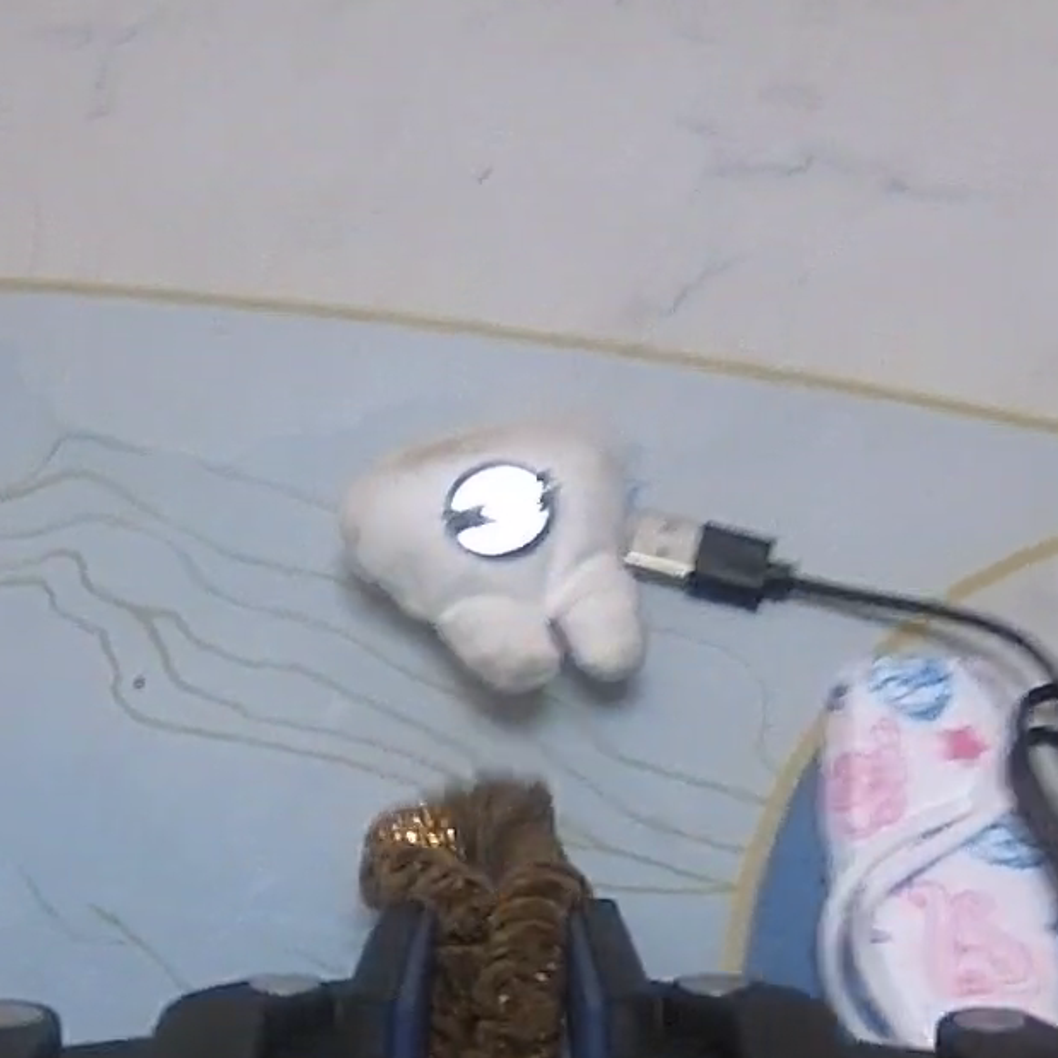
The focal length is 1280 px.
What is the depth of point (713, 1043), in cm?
10.0
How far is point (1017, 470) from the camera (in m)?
0.262
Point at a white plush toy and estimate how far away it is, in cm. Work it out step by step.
Location: (494, 571)
Edges: (353, 575), (622, 550)
Size in the image = √((622 - 353)² + (575 - 550)²) = 270 px
True size ≈ 4.8 cm
Distance = focal length · true size / size in the image = 1280 · 4.8 / 270 = 22.8 cm
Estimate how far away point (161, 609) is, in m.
0.234
